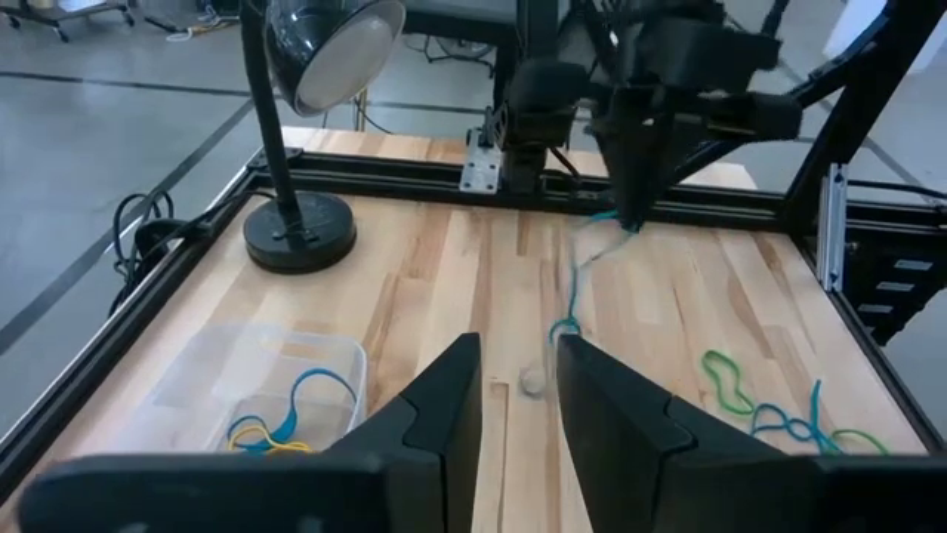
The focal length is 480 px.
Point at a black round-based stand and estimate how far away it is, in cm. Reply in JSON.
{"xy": [301, 249], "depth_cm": 52.7}
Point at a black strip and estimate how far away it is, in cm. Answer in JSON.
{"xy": [37, 308], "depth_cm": 160.3}
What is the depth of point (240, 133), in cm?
251.5
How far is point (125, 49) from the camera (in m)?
3.318
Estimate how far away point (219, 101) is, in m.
2.782
